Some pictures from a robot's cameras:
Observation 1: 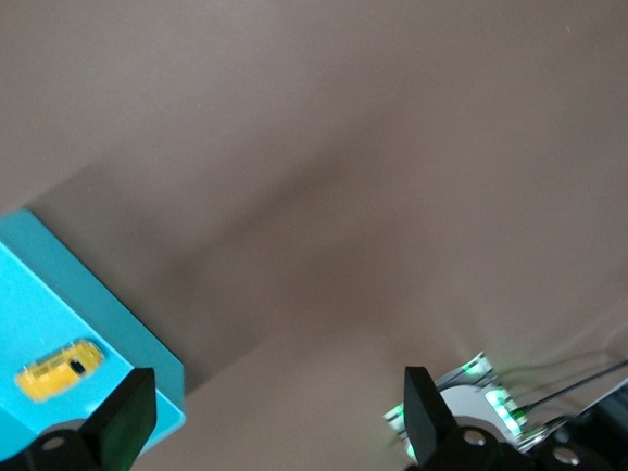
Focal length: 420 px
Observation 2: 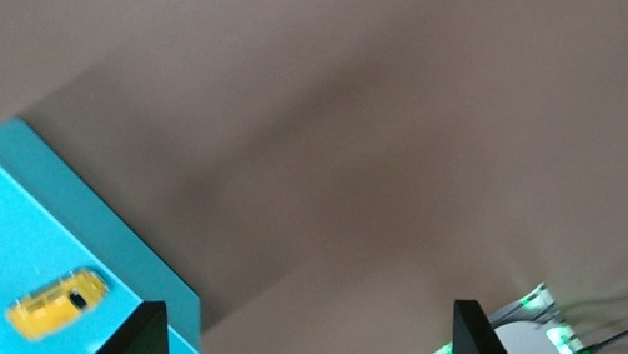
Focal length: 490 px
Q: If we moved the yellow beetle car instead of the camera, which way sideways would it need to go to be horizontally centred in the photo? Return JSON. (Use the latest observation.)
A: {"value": "right"}
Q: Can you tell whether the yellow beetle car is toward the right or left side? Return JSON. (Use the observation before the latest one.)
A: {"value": "left"}
